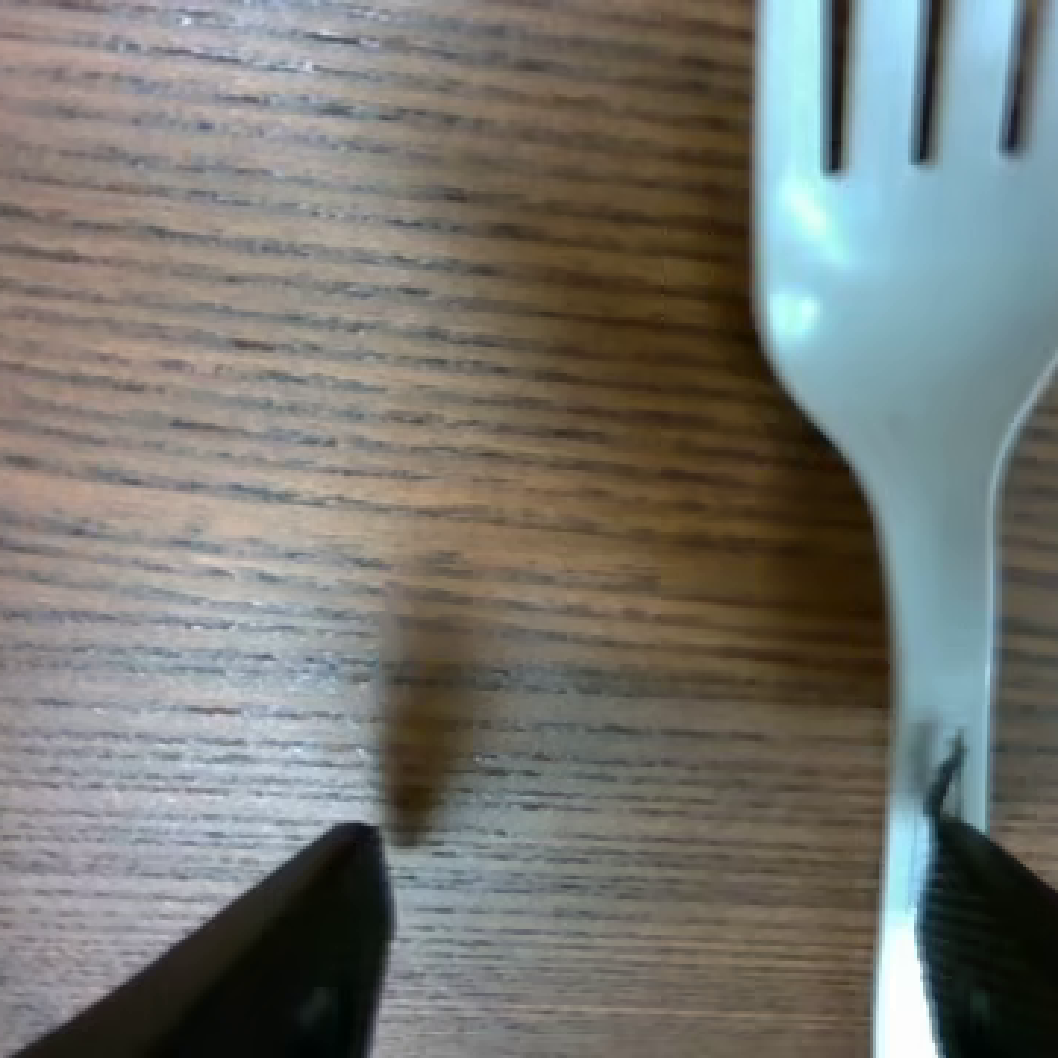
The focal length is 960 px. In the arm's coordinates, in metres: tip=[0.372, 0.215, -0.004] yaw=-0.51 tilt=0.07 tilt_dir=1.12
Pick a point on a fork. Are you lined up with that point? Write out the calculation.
Fork: at (927, 142)
Spot straight below the gripper: (656, 818)
Error right in the picture: about 0.021 m
Error up in the picture: about 0.067 m
Picture right, in the arm's axes = (cos(yaw), sin(yaw)) = (cos(-0.51), sin(-0.51)) = (0.873, -0.488)
Picture up, in the arm's axes = (-sin(yaw), cos(yaw)) = (0.488, 0.873)
Move = error right * picture right + error up * picture up = 0.021 * (0.873, -0.488) + 0.067 * (0.488, 0.873) = (0.051, 0.048) m
Target = tip + move = (0.372, 0.215) + (0.051, 0.048) = (0.423, 0.263) m
Distance to move = sqrt(0.051^2 + 0.048^2) = 0.070 m
Lined up (within 0.02 m)? 0.070 >= 0.02, so no
